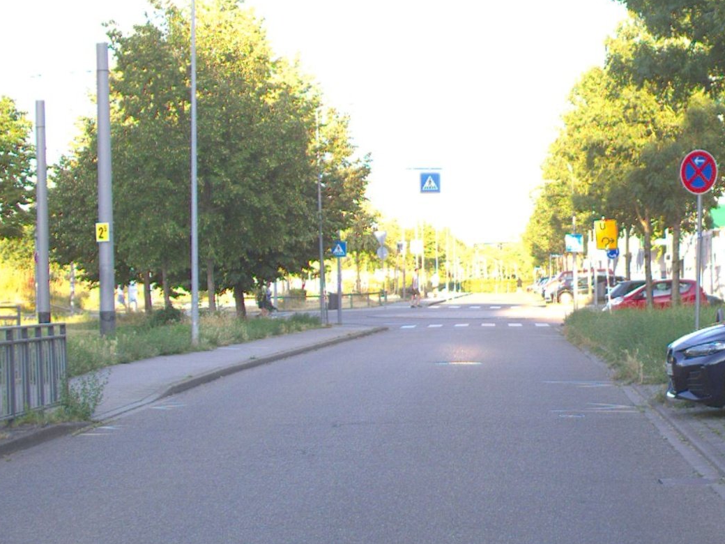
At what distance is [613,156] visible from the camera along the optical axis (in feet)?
232

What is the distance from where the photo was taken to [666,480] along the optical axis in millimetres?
17196

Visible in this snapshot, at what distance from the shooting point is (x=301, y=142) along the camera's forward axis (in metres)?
60.5

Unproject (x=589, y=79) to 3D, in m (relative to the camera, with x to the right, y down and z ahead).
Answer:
(6.75, -5.67, 70.98)

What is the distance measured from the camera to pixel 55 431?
22.2 metres

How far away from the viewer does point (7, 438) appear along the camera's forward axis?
20.6 meters

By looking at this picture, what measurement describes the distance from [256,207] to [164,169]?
2.56 m

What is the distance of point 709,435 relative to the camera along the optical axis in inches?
847

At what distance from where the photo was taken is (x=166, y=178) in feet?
202

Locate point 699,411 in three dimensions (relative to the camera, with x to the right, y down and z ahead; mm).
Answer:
(3483, 1438, 24561)

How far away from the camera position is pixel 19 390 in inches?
874

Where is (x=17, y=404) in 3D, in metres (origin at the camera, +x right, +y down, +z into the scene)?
(-3.16, 1.21, 22.01)

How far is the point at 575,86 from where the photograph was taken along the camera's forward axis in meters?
70.8

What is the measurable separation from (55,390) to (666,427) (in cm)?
603
